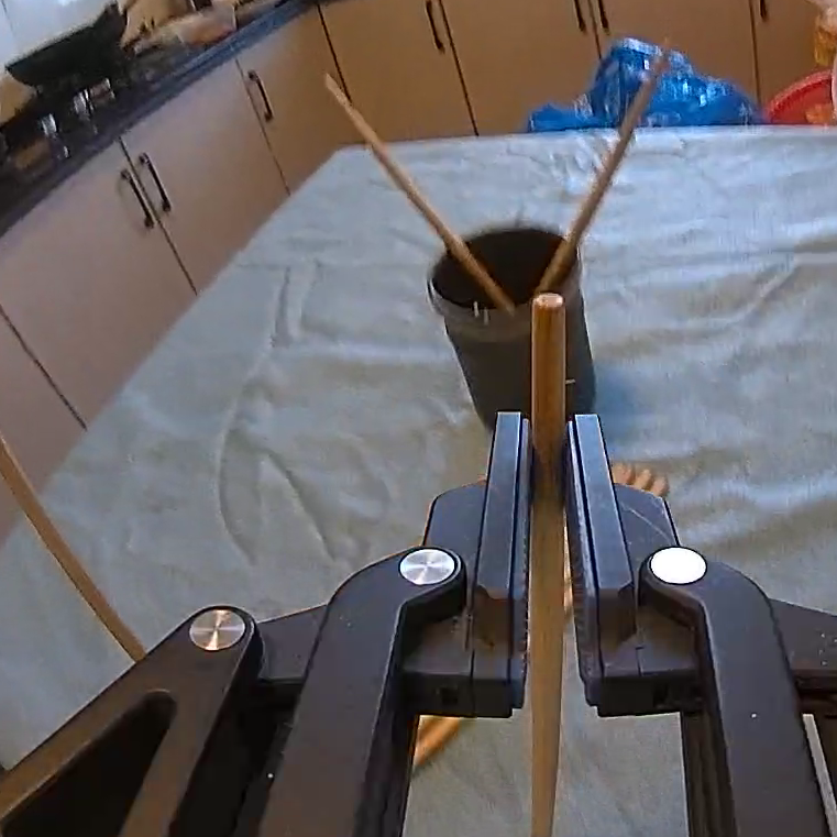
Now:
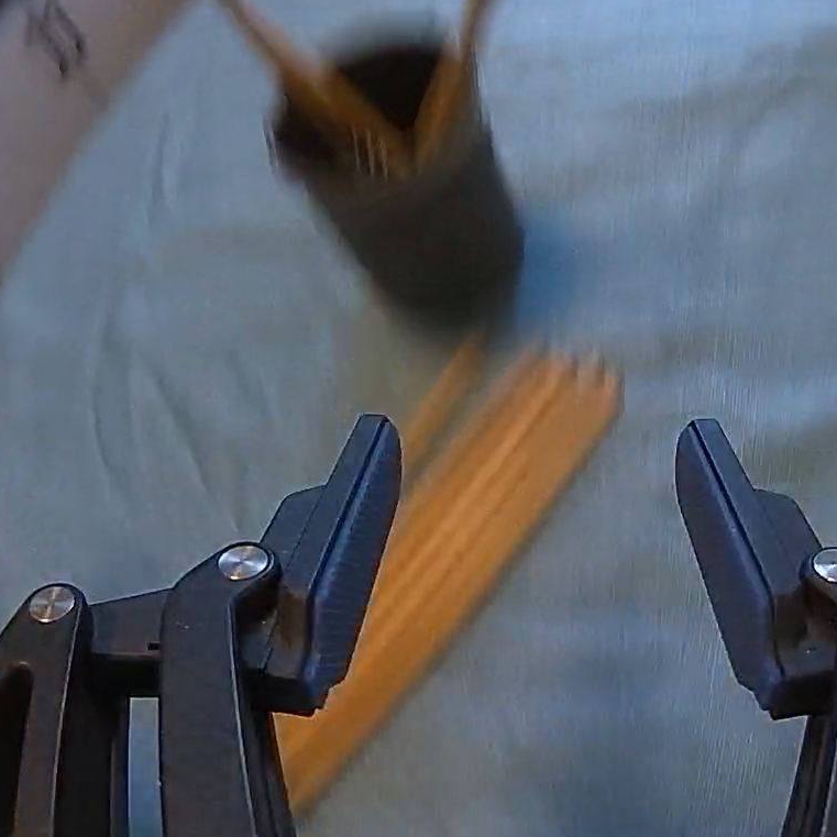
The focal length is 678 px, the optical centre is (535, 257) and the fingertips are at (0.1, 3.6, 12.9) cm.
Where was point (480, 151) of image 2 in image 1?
[574, 309]
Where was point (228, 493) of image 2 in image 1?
[350, 560]
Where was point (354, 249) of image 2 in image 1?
[465, 380]
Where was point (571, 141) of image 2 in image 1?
[631, 312]
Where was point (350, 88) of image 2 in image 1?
[471, 255]
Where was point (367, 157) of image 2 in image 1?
[491, 305]
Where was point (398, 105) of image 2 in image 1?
[507, 272]
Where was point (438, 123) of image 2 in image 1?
[550, 282]
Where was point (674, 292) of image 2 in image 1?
[706, 420]
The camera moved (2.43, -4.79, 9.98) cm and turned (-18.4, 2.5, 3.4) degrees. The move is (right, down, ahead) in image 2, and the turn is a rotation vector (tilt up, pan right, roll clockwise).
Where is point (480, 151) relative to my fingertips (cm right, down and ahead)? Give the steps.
Same point in image 1: (574, 309)
Lens distortion: small
Without the rotation = (574, 309) rotated by (18.4, -2.5, -3.4) degrees = (541, 86)
Disparity in y = 86 - 151 = -65 px
Pixels from centre = 86 - 257 = -171 px
Depth = (focal length * move down - pixels from centre * move ahead) / disparity = (678 * (-4.79) - (-171) * 9.98) / (-65) = (-3247.62 - (-1706.58)) / (-65) = -1541.04 / (-65) = 23.7 cm
Right of the camera = (x - centre x) * depth / focal length = (480 - 535) * 23.7 / 678 = -1.9 cm
Down from the camera = (y - centre y) * depth / focal length = (151 - 257) * 23.7 / 678 = -3.7 cm
From the fingertips = (right, down, depth) - fingertips = (-1.9, -3.7, 23.7) - (0.1, 3.6, 12.9) = (-2.0, -7.3, 10.8) cm
Would the fingertips close on that exact spot? no
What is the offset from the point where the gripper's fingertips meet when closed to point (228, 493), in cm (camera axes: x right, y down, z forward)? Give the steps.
Same point in image 1: (350, 560)
Lens distortion: significant, but it mostly cancels in the depth
Without the rotation = (350, 560) rotated by (18.4, -2.5, -3.4) degrees = (346, 337)
Disparity in y = 337 - 493 = -156 px
Pixels from centre = 337 - 257 = 80 px
Depth = (focal length * move down - pixels from centre * move ahead) / disparity = (678 * (-4.79) - 80 * 9.98) / (-156) = (-3247.62 - 798.4) / (-156) = -4046.02 / (-156) = 25.9 cm
Right of the camera: about -13.3 cm
Down from the camera: about 10.3 cm
From the fingertips = (right, down, depth) - fingertips = (-13.3, 10.3, 25.9) - (0.1, 3.6, 12.9) = (-13.4, 6.7, 13.0) cm
Would the fingertips close on that exact spot? no
